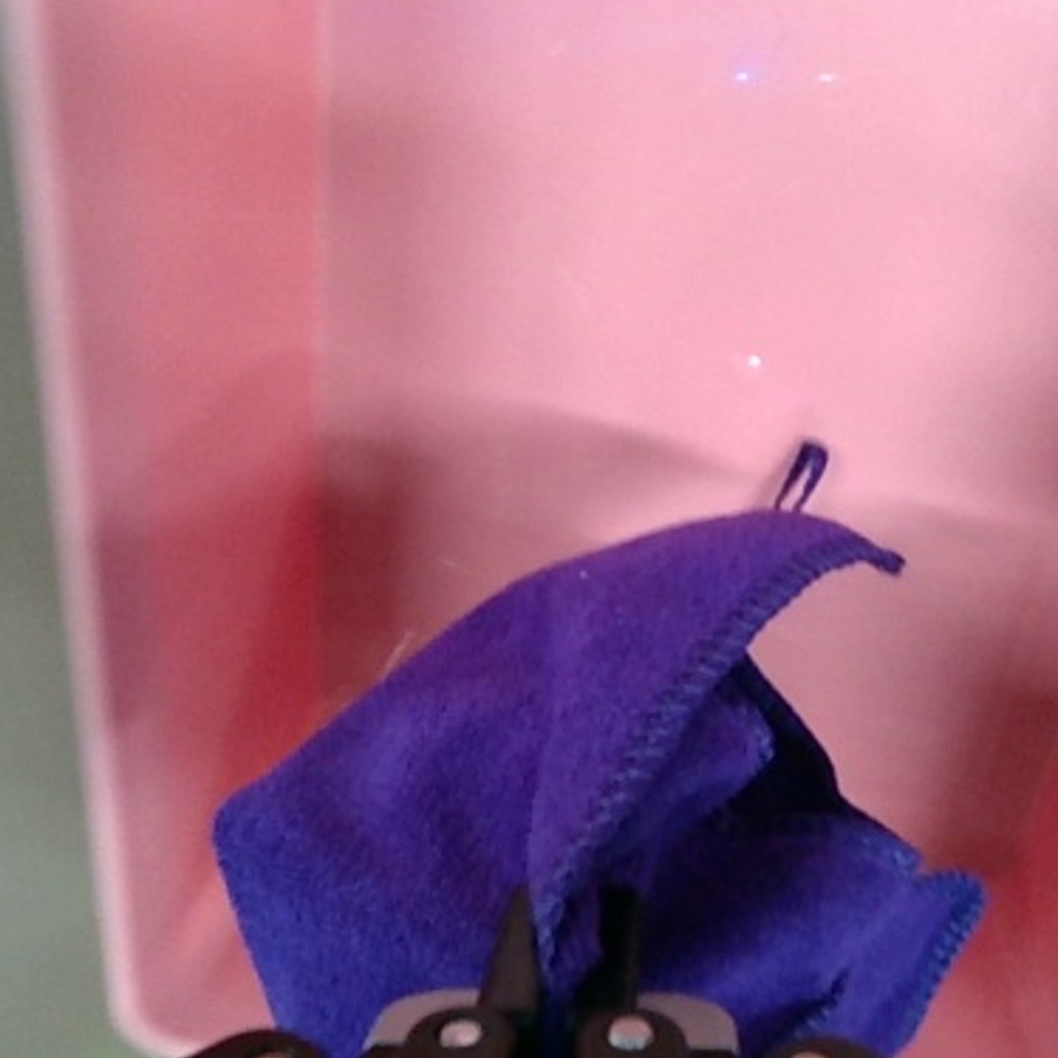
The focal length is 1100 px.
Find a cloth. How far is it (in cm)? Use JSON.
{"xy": [584, 734], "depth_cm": 14.9}
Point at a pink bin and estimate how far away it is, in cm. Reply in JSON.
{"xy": [479, 210], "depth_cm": 27.0}
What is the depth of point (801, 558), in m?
0.164
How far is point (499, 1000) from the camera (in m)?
0.127
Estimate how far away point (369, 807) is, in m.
0.174
